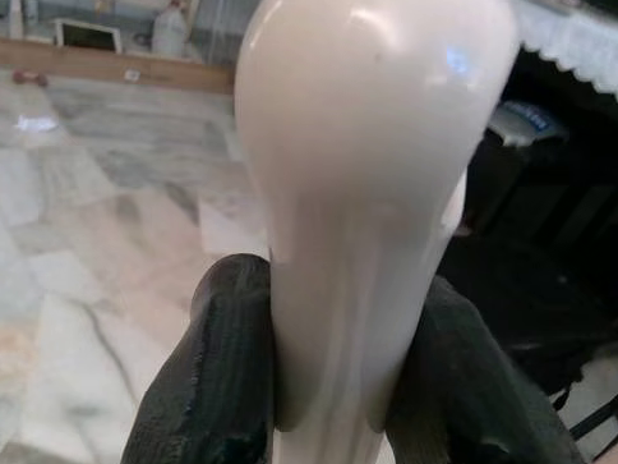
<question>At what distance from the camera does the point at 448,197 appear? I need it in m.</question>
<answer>0.061 m.</answer>
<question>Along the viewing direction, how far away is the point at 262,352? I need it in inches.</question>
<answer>2.7 in.</answer>
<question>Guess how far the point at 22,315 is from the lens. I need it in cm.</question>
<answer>100.0 cm.</answer>
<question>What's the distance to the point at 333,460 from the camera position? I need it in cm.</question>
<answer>9.1 cm.</answer>
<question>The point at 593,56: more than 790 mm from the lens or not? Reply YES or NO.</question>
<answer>YES.</answer>
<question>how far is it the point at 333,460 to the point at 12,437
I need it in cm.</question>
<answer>91.7 cm.</answer>
